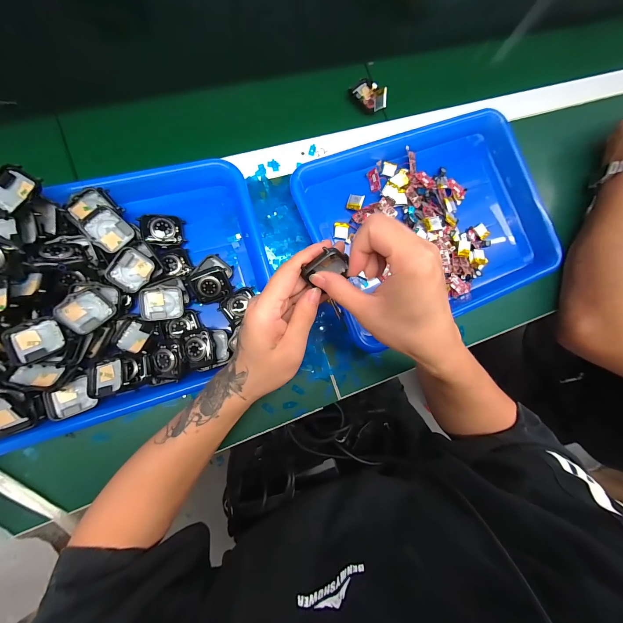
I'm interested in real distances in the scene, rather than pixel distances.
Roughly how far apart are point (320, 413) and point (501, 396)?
0.861 feet

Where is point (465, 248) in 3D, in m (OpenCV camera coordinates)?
(0.203, -0.084, 0.349)

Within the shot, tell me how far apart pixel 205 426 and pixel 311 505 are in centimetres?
17.5

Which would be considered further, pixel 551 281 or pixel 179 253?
pixel 551 281

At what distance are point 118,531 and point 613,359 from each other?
22.63 inches

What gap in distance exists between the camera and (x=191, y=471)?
9.66 inches

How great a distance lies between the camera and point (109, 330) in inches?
11.03

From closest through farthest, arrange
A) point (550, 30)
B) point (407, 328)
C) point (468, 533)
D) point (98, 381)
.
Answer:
point (407, 328)
point (468, 533)
point (98, 381)
point (550, 30)

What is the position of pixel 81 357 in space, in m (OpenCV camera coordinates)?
(-0.236, 0.047, 0.271)

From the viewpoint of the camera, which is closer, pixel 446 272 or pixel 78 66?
pixel 446 272

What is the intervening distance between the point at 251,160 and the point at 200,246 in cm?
13.1

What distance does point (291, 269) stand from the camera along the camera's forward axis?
20.6cm

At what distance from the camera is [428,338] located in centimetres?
19.8

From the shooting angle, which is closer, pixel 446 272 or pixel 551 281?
pixel 446 272

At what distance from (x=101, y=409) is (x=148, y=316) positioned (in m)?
0.11

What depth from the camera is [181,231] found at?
12.23 inches

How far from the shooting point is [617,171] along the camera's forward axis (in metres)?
0.38

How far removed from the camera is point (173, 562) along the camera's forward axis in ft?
0.80

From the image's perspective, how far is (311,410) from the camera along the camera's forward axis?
1.081ft

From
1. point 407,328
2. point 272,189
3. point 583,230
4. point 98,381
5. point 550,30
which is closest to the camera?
point 407,328

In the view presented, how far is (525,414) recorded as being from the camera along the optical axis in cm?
30.2

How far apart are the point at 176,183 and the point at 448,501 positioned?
44.0 centimetres

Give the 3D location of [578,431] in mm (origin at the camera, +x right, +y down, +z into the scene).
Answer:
(552, 249, 546)
